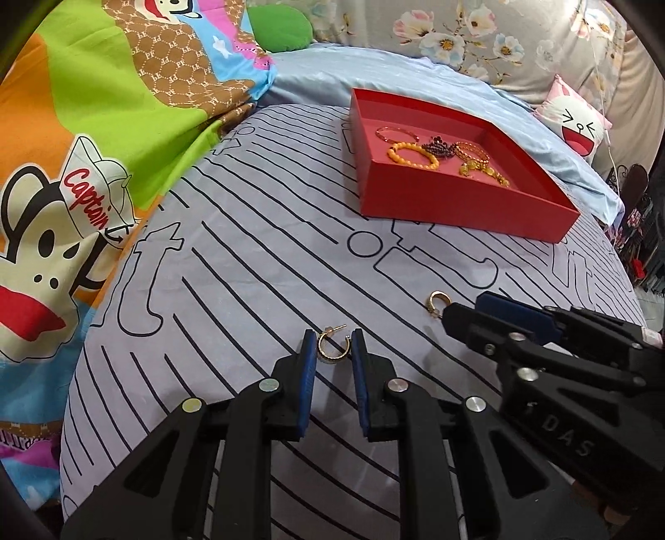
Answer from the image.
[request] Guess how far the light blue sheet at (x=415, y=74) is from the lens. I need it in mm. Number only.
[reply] 589
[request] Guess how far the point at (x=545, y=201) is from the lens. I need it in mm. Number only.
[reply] 166
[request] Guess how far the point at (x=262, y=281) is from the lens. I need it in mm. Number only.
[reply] 153
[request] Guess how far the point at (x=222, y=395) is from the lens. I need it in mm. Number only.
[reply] 109
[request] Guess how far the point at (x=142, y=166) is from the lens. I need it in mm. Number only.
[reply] 199
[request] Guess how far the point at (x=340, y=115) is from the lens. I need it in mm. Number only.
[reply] 341
